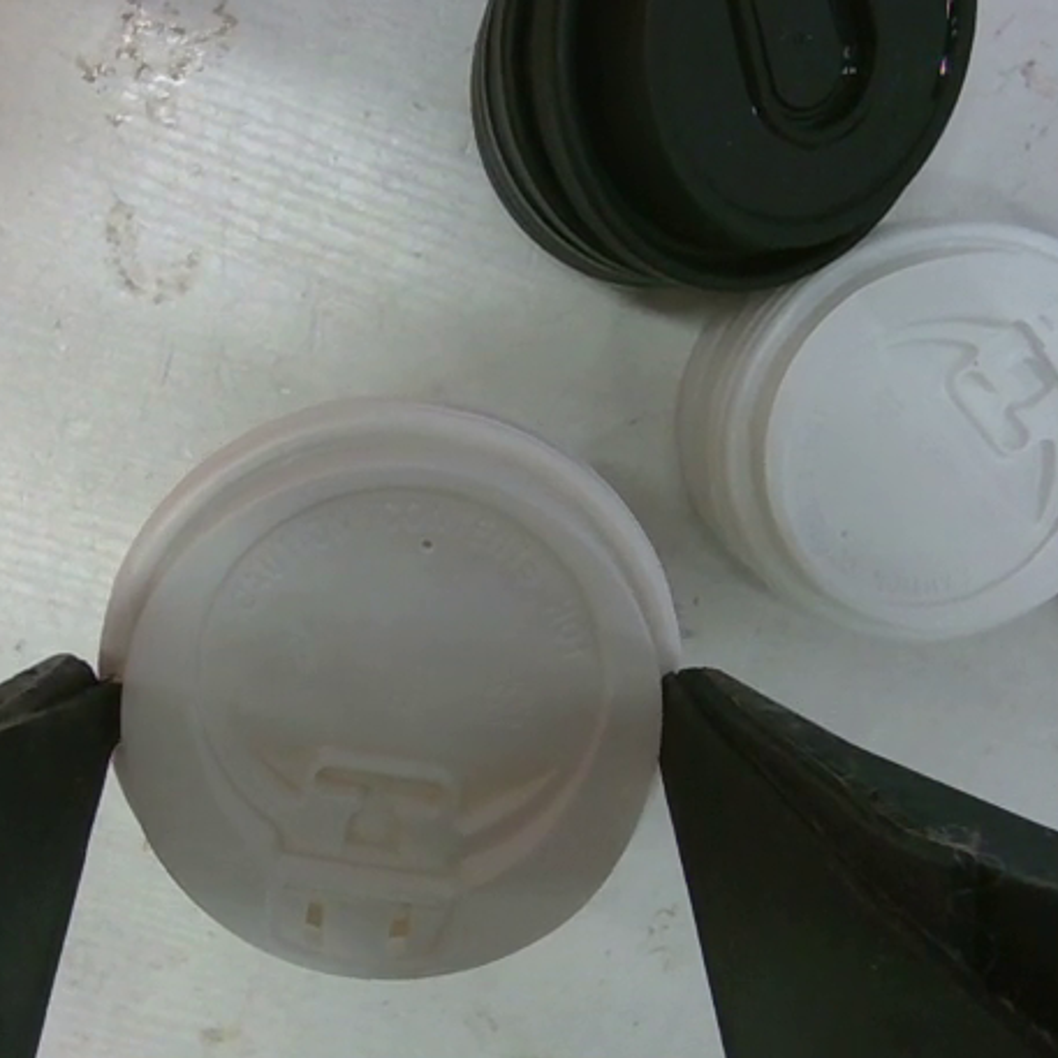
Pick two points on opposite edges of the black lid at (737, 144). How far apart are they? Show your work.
Actual size ~ 8.8 cm
Endpoints: (480, 144), (931, 144)
Size in pixels = 931 - 480 = 451 px
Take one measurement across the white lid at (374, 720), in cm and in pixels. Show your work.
Actual size ~ 8.6 cm
Endpoints: (324, 968), (439, 407)
Size in pixels = sqrt((439 - 324)**2 + (968 - 407)**2) = 573 px
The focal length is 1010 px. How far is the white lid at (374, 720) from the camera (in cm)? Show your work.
Distance from the camera = focal length * actual size / size in pixels = 1010 * 8.6 / 573 = 15.2 cm
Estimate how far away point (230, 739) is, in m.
0.145
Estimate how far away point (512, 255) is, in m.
0.243
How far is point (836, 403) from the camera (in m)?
0.202
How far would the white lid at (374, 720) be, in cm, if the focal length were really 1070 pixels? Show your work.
Distance from the camera = focal length * actual size / size in pixels = 1070 * 8.6 / 573 = 16.1 cm
